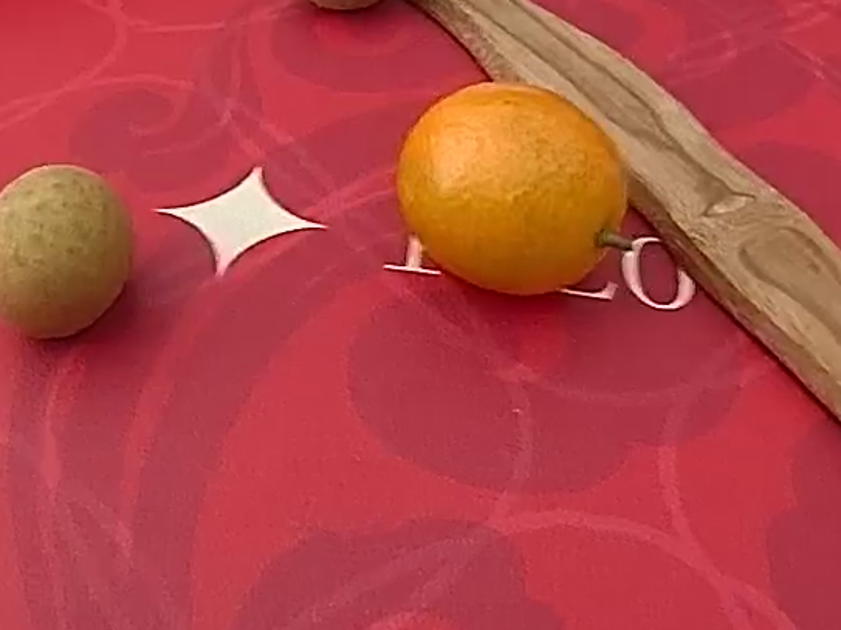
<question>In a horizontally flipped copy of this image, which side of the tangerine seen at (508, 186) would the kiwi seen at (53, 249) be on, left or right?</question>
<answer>right</answer>
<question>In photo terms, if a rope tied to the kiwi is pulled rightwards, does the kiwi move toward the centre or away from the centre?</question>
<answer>toward the centre</answer>
